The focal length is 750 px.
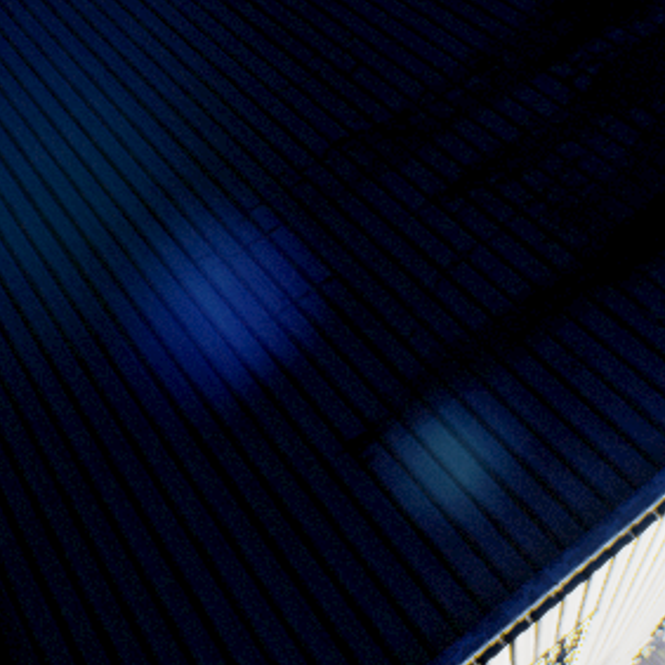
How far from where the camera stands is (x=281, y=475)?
4254 mm

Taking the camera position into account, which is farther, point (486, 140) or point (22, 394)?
point (486, 140)

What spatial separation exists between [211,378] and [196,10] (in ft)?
12.5

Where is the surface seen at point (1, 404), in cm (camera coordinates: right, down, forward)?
(-216, 49, 498)

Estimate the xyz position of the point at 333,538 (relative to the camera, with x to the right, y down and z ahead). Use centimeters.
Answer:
(1, 112, 397)

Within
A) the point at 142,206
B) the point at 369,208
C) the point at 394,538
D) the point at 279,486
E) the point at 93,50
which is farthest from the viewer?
the point at 93,50

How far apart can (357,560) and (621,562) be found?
141 cm

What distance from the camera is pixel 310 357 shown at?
465 cm

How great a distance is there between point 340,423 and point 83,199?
2.91 m

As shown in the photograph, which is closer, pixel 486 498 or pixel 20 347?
pixel 486 498

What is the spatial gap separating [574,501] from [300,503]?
146 cm

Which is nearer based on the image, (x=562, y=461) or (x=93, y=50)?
(x=562, y=461)

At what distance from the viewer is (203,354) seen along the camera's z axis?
15.9ft

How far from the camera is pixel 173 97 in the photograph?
6326 millimetres

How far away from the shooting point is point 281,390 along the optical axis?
4.57m

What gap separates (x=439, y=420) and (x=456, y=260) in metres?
1.13

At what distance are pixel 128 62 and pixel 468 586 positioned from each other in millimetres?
5274

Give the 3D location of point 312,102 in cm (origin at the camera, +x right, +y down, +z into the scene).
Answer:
(-15, -173, 592)

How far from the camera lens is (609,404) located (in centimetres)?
405

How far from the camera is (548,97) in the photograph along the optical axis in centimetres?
541

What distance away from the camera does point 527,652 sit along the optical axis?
13.2ft

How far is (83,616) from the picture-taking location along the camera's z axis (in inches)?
159

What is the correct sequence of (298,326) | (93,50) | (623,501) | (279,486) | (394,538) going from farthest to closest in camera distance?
(93,50)
(298,326)
(279,486)
(394,538)
(623,501)
